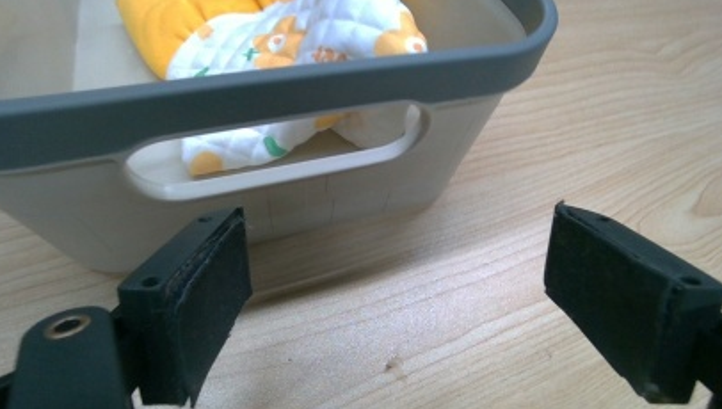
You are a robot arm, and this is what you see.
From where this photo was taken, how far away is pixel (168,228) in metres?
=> Close to 0.128m.
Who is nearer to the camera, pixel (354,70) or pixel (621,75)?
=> Closer: pixel (354,70)
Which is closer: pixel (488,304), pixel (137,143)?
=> Pixel (137,143) is the nearer one.
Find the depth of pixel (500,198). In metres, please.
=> About 0.195m.
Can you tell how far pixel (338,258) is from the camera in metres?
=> About 0.166m from the camera.
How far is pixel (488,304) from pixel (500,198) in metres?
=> About 0.059m apart.
